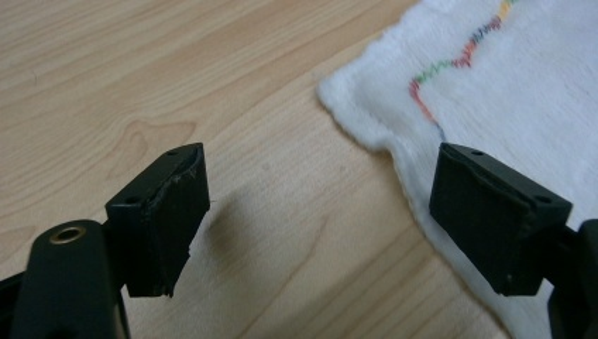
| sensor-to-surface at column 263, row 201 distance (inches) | 4.3 |
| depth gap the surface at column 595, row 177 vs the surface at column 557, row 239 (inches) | 1.8 |
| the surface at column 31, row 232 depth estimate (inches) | 4.2 |
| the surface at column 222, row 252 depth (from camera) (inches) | 4.0 |
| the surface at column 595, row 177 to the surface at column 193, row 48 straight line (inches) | 6.6 |
